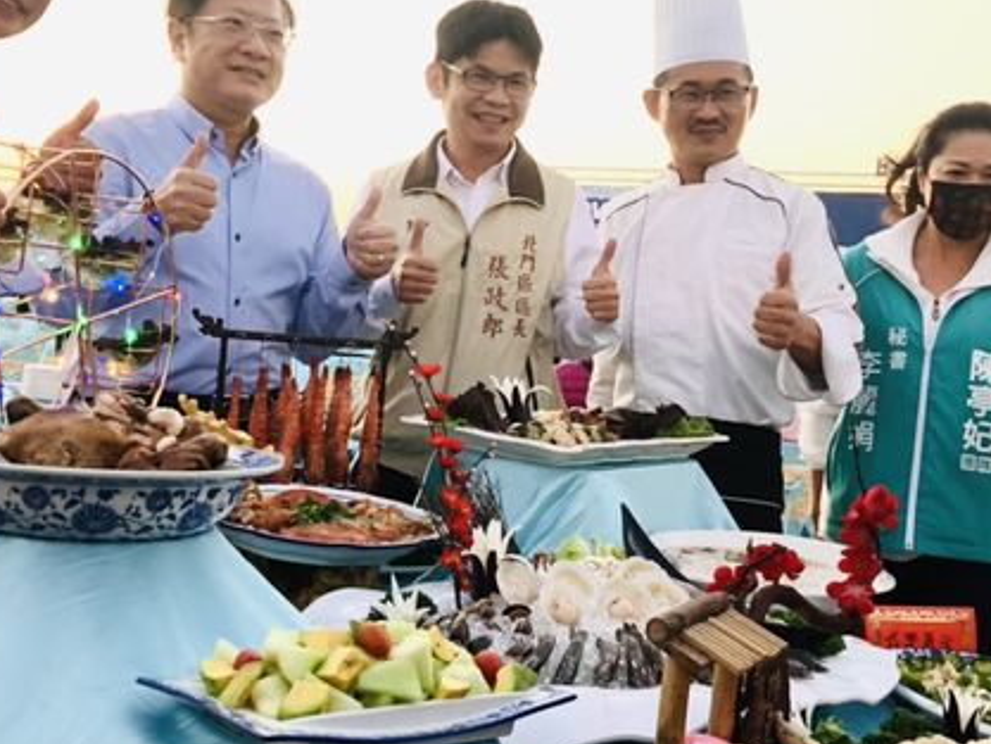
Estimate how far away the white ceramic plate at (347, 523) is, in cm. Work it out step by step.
Edge pixels: (228, 516), (436, 540)
Real size ~ 35.8 cm
Apparent size = sqrt((436 - 228)**2 + (540 - 516)**2) = 209 px
Focal length ~ 1160 px
Depth = focal length * real size / apparent size = 1160 * 35.8 / 209 = 198.7 cm
